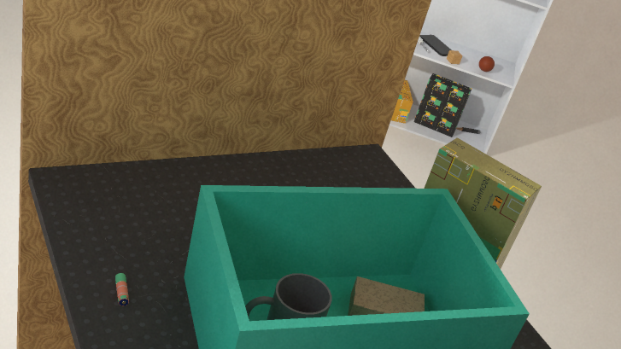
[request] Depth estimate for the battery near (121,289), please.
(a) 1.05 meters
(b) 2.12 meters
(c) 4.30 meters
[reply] (a)
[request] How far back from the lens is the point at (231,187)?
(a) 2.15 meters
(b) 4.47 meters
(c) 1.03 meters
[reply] (c)
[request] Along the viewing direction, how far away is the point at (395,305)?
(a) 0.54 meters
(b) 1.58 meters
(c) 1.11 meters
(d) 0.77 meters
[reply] (c)
